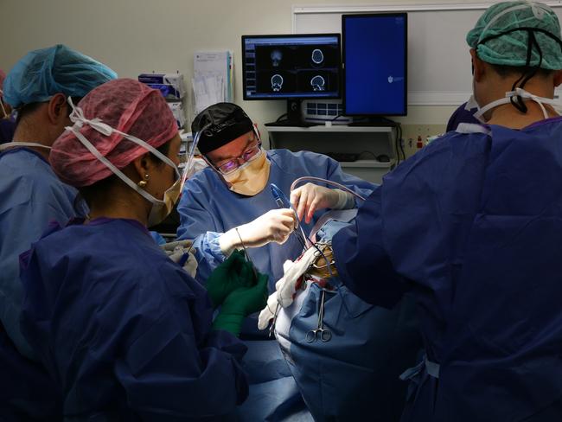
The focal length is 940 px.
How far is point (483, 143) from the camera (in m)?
1.80
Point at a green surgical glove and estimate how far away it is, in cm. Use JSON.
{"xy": [241, 305], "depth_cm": 208.4}
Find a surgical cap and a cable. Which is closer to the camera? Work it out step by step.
Surgical cap: at (118, 116), depth ≈ 194.1 cm
Cable: at (327, 182), depth ≈ 271.3 cm
Compare the depths: 194.1 < 271.3
Closer to the camera: surgical cap
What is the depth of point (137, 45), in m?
4.81
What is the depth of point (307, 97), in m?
4.49
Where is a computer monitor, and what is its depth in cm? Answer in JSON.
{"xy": [374, 64], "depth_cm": 438.2}
